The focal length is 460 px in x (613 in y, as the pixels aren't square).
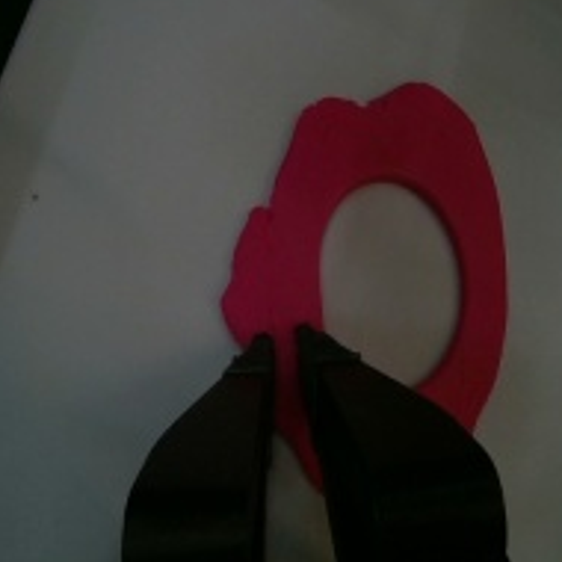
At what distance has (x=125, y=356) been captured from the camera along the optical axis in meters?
0.142

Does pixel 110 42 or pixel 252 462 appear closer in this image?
pixel 252 462

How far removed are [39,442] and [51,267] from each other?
40 millimetres

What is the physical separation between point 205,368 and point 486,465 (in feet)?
0.298

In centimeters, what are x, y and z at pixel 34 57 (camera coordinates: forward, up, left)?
(14.8, 5.5, 8.1)

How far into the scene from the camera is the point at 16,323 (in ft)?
0.456

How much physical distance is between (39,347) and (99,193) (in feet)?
0.131

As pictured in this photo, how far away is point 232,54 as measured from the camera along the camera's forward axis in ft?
0.521

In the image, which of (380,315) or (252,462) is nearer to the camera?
(252,462)

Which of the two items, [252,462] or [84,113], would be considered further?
[84,113]

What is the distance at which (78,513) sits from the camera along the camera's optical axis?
0.135 metres

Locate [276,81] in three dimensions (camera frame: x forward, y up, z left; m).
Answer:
(0.160, 0.052, 0.002)

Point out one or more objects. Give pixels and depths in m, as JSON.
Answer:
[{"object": "board", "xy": [105, 291], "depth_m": 0.144}]

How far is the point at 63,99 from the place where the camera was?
0.148 m

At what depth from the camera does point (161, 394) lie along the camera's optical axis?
14.3 cm

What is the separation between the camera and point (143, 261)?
0.480 ft

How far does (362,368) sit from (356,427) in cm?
2.7

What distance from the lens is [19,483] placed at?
0.134 metres
